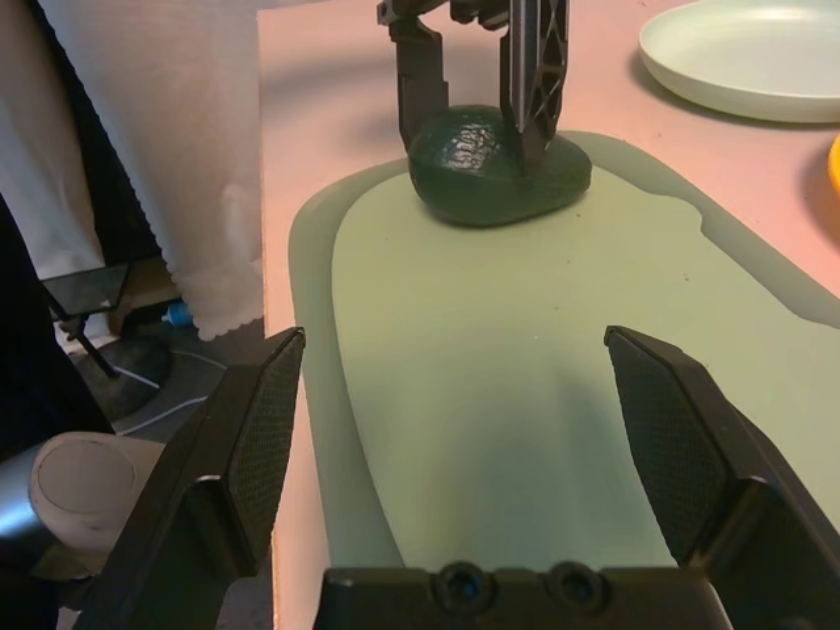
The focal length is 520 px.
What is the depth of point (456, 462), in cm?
18.3
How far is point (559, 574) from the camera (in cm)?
6.2
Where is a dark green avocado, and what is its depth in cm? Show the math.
Position in the image: (467, 177)
Edge pixels: (410, 166), (591, 166)
Apparent size = 591 - 410 = 181 px
Actual size ≈ 9.1 cm
Depth = focal length · actual size / apparent size = 520 · 9.1 / 181 = 26.1 cm
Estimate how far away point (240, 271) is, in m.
1.151
